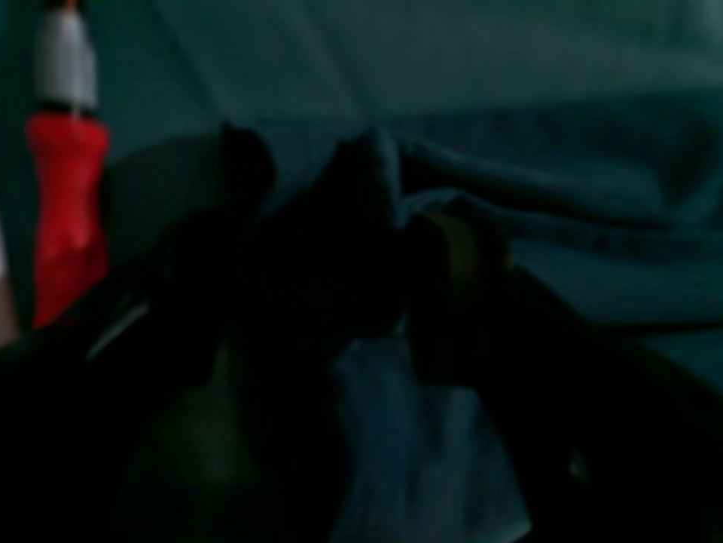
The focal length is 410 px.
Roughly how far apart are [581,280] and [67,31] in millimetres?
155

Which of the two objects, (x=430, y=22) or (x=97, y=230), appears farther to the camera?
(x=430, y=22)

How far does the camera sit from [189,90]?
3.91 inches

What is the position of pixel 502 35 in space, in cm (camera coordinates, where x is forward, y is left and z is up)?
(12.5, -4.1, 7.0)

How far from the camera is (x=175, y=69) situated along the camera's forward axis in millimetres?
98

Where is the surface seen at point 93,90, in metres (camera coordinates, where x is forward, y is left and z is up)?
(0.091, 0.063, 0.042)

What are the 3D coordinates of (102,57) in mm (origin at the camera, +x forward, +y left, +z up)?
(92, 61, 51)

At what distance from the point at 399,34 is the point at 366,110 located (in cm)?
2.4

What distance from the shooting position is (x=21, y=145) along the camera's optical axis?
0.290 ft

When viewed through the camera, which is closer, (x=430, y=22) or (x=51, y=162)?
(x=51, y=162)

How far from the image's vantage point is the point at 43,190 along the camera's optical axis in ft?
0.28

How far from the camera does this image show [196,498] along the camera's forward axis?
0.11 meters

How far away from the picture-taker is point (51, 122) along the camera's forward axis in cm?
8.3

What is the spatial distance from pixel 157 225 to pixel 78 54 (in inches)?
1.62

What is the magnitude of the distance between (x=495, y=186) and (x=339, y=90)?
52 mm

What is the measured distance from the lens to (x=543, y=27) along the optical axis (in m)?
0.13

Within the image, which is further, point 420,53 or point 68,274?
point 420,53

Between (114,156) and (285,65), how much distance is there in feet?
0.16

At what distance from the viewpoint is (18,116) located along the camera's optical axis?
8.7 cm

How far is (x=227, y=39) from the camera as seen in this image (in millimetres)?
100

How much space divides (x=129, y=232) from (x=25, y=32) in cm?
4.9
